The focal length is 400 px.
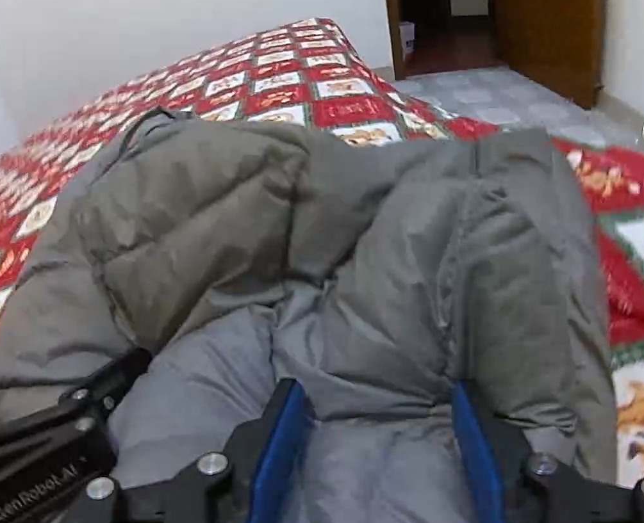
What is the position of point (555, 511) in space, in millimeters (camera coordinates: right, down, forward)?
(41, 45, 51)

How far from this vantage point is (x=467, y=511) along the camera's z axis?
7.5cm

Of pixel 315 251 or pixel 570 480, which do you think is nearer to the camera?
pixel 570 480

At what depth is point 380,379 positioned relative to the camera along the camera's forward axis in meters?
0.112

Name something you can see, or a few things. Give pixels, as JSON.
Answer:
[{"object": "jacket", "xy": [231, 213]}]

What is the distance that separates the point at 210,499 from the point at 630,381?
0.191m

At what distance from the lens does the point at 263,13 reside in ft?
5.237

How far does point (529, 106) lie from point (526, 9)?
695 mm

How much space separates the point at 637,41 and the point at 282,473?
1833 mm

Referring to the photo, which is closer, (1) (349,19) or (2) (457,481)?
(2) (457,481)

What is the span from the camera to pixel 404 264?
0.119m

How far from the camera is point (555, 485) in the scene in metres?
0.057

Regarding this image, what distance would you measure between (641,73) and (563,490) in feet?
5.875

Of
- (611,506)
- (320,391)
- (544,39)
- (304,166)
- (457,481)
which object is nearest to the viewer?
(611,506)

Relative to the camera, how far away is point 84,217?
0.614 feet

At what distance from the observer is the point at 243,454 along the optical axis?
8.1 centimetres

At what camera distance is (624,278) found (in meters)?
0.184

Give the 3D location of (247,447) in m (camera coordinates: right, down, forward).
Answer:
(-0.018, 0.042, 0.083)
